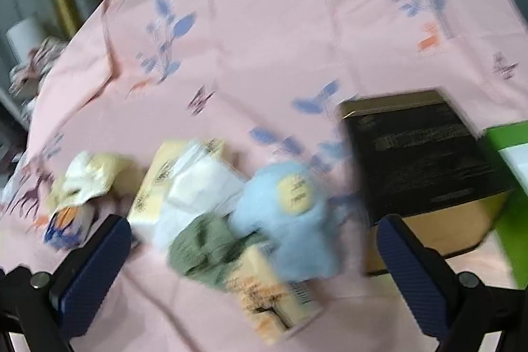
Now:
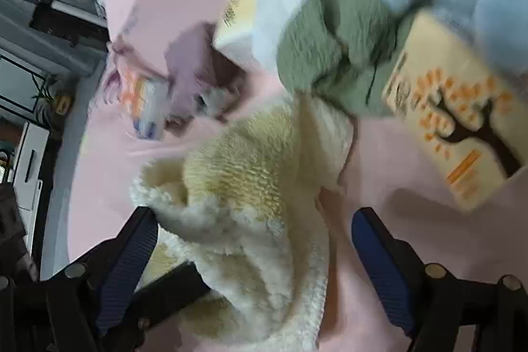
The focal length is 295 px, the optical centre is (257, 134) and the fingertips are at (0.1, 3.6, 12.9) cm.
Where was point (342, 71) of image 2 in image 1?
[204, 265]
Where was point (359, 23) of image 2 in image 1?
[217, 243]
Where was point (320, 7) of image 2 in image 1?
[196, 231]
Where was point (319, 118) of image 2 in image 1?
[187, 287]
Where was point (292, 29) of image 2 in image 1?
[179, 239]
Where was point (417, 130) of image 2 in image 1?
[240, 303]
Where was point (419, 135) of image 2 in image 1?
[240, 306]
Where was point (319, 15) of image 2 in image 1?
[195, 236]
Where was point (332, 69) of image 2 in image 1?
[198, 265]
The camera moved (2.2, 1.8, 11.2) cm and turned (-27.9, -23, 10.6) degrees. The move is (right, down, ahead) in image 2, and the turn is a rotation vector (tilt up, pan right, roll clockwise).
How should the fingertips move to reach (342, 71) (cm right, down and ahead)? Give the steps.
Same point in image 1: (204, 265)
Lens distortion: too large to triangulate
Depth by eye ≈ 13.9 cm
Right of the camera ≈ 4.2 cm
Down from the camera ≈ -3.1 cm
Offset = (right, down, depth) - fingertips = (4.2, -3.1, 13.9) - (0.1, 3.6, 12.9) = (4.1, -6.7, 1.0) cm
Would the fingertips close on that exact spot? no
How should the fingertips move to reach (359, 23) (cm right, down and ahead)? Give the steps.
Same point in image 1: (217, 243)
Lens distortion: too large to triangulate
Depth by eye ≈ 11.9 cm
Right of the camera ≈ 4.6 cm
Down from the camera ≈ -4.9 cm
Offset = (right, down, depth) - fingertips = (4.6, -4.9, 11.9) - (0.1, 3.6, 12.9) = (4.5, -8.5, -1.0) cm
Would the fingertips close on that exact spot? no
